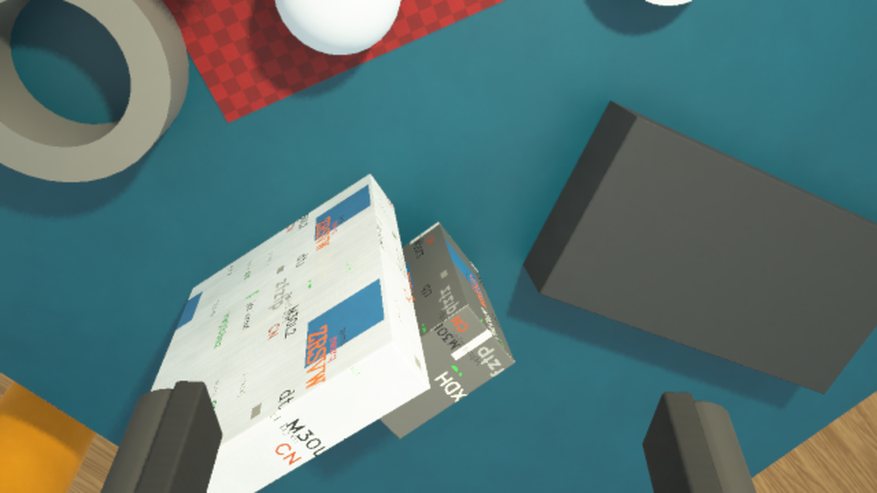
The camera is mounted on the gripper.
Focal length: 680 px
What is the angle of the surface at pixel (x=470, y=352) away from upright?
90 degrees
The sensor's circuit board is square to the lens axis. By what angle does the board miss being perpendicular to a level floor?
64 degrees
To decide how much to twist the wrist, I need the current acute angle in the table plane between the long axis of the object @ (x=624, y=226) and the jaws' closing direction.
23 degrees
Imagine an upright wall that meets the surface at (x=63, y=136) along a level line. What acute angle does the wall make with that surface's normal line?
90 degrees
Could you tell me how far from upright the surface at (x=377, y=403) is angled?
90 degrees
